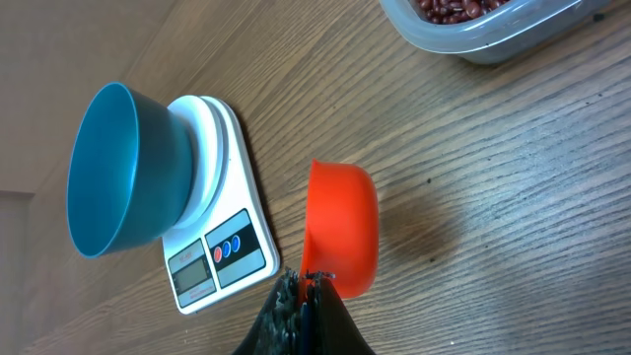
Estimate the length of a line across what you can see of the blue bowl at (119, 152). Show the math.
True size ~ 13.6 cm
Opposite edges: (115, 250), (146, 97)
Size in pixels = sqrt((146 - 115)**2 + (250 - 97)**2) = 156 px
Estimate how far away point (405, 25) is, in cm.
15.9
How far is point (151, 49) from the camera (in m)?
0.51
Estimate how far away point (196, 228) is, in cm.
32.7
